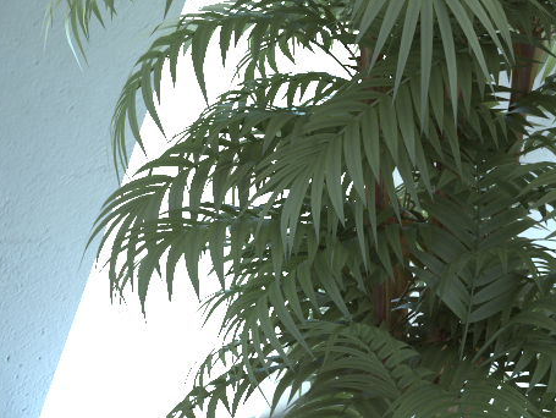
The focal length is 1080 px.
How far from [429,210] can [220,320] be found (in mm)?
2363

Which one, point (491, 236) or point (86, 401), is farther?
point (86, 401)

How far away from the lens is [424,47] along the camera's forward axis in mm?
844

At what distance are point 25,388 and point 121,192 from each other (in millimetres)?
1856

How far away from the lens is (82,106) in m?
2.22

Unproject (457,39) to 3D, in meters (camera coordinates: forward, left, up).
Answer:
(1.20, -0.20, 0.19)

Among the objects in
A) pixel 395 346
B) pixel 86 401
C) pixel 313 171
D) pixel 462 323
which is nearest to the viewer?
pixel 313 171

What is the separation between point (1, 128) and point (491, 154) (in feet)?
4.07

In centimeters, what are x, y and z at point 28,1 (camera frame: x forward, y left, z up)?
(198, 46, 38)

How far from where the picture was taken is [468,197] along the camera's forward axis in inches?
48.0

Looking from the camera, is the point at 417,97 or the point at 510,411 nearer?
the point at 417,97

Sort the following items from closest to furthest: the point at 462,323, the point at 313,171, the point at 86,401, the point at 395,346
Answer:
the point at 313,171 → the point at 395,346 → the point at 462,323 → the point at 86,401

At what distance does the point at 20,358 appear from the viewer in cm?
277

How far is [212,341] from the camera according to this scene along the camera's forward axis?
3.57 m

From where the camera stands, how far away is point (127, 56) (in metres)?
2.16

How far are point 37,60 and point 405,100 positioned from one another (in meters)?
1.19

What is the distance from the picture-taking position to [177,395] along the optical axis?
3506mm

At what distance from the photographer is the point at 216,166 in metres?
1.12

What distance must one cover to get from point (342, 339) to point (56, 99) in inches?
46.6

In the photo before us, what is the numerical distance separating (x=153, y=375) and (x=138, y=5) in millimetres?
1801

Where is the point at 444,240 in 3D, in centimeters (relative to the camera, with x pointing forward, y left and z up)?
(120, -18, -3)

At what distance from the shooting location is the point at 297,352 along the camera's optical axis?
126cm

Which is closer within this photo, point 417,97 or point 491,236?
point 417,97
